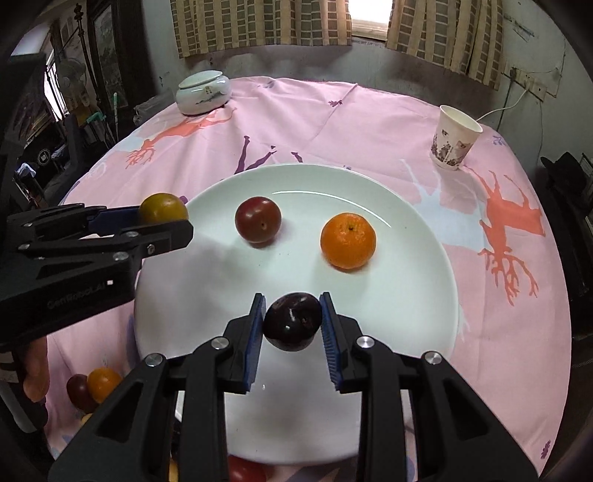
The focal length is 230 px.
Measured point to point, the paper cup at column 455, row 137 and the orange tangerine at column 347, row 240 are 23.5 cm apart.
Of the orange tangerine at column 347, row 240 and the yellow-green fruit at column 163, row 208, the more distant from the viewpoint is the orange tangerine.
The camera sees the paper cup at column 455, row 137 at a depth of 22.8 cm.
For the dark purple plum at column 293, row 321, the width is 2.7 cm.
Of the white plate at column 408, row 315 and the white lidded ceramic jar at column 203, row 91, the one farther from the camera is the white lidded ceramic jar.
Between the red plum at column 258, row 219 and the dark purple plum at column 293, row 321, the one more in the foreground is the dark purple plum.
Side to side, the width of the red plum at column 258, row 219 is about 3.9 cm.
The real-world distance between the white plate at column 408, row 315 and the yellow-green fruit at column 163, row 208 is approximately 19.4 cm.
